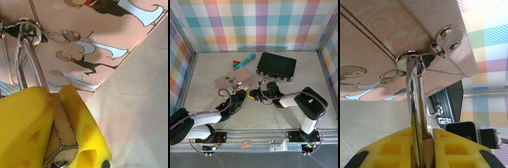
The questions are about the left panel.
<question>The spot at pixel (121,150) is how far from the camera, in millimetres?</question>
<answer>358 mm.</answer>
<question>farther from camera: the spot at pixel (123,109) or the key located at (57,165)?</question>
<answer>The spot at pixel (123,109).</answer>
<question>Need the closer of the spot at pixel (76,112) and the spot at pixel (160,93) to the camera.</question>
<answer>The spot at pixel (76,112).</answer>
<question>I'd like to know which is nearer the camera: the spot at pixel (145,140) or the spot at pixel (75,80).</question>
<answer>The spot at pixel (75,80).</answer>
